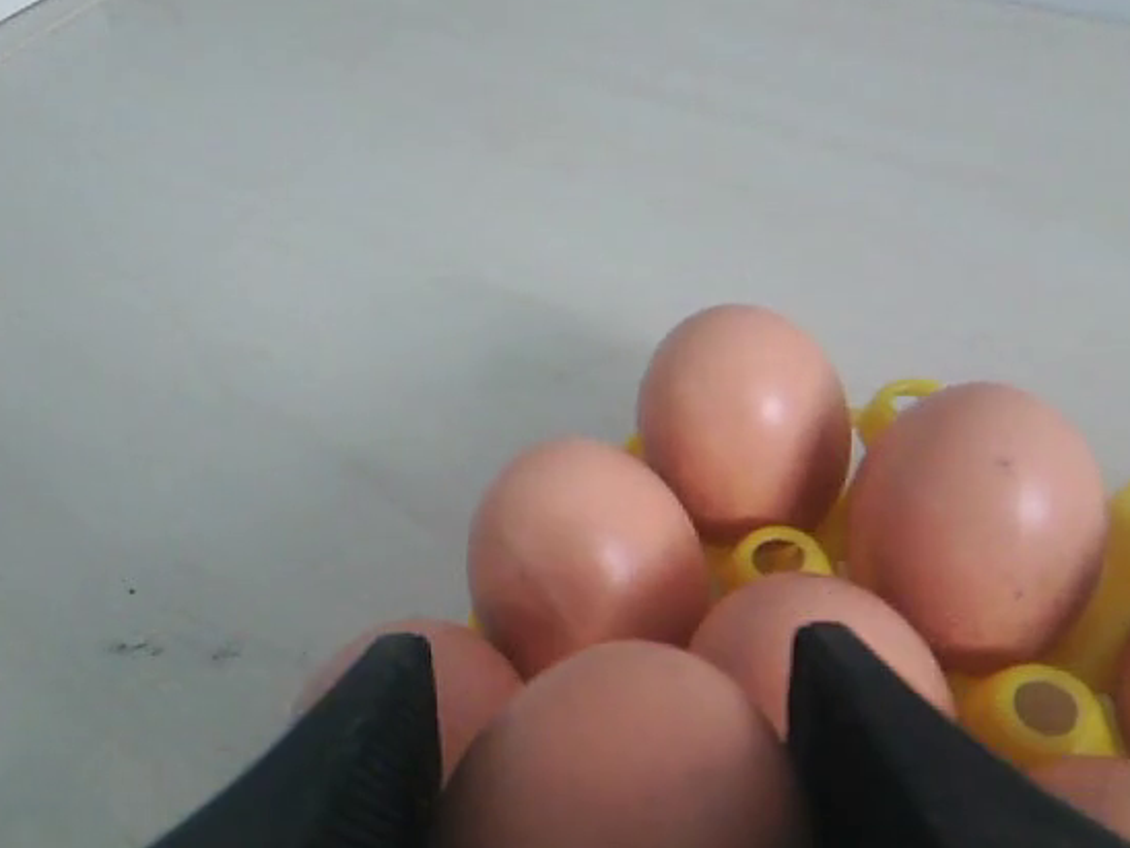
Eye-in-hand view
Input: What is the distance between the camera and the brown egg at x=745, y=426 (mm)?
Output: Roughly 184 mm.
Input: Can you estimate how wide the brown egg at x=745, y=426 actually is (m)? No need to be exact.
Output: Roughly 0.04 m.
